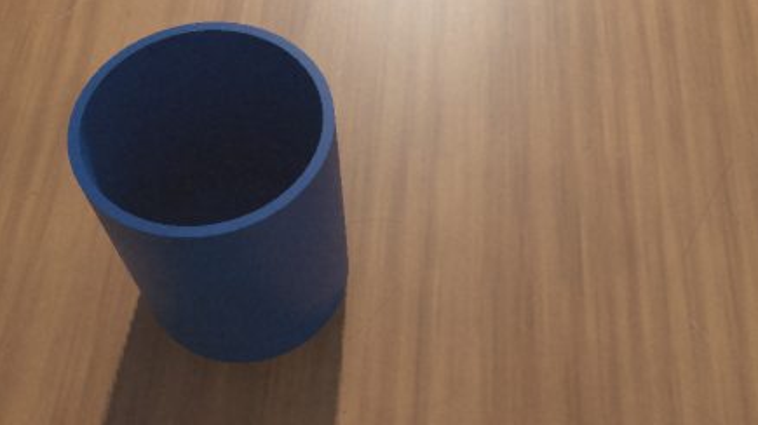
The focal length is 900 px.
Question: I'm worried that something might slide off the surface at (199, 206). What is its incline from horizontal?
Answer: Roughly 1 deg.

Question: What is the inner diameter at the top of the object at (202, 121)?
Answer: Roughly 7 cm.

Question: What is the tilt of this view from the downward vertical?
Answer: Roughly 31 deg.

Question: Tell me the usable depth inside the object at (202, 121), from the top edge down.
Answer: Roughly 8 cm.

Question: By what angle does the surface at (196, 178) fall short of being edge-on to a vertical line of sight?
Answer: Roughly 0 deg.

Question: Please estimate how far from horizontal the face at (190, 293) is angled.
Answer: Roughly 90 deg.

